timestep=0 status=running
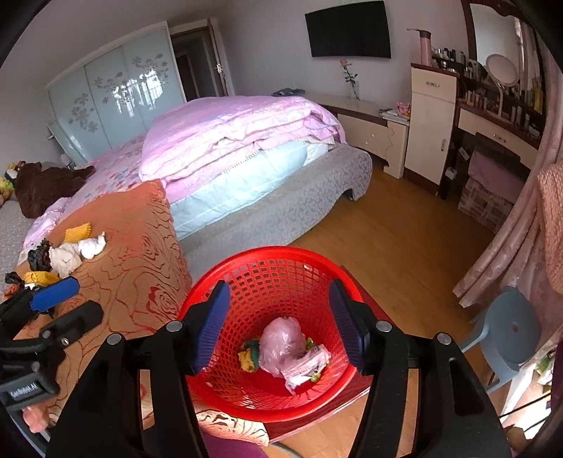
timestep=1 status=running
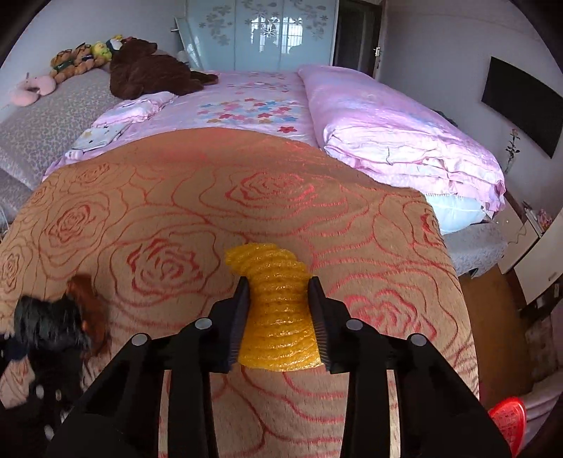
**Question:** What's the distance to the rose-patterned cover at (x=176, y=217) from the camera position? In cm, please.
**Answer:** The rose-patterned cover at (x=176, y=217) sits about 16.8 cm away.

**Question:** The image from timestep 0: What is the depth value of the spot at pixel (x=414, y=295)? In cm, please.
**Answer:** Roughly 70.2 cm.

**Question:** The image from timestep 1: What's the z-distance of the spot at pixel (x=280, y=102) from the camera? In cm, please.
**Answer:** That's 82.2 cm.

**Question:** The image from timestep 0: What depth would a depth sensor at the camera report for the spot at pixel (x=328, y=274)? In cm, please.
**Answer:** Somewhere near 24.4 cm.

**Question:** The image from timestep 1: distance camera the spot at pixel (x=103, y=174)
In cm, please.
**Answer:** The spot at pixel (x=103, y=174) sits about 21.2 cm away.

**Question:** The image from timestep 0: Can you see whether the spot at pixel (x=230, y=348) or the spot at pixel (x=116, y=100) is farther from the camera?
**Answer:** The spot at pixel (x=116, y=100), I'd say.

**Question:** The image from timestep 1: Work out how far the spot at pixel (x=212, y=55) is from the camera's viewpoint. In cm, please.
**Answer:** The camera is 234.9 cm from the spot at pixel (x=212, y=55).

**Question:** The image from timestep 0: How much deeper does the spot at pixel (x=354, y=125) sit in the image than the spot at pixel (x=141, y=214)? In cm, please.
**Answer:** 105.5 cm more distance.

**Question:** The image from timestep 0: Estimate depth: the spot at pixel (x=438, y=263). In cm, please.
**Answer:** 77.5 cm or so.

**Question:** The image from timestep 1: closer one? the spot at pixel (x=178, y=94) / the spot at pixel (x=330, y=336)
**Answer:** Should be the spot at pixel (x=330, y=336).

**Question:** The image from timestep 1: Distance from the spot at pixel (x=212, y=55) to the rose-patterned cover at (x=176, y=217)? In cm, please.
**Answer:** ~356.3 cm

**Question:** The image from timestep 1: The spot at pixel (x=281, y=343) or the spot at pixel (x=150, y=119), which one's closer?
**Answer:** That would be the spot at pixel (x=281, y=343).

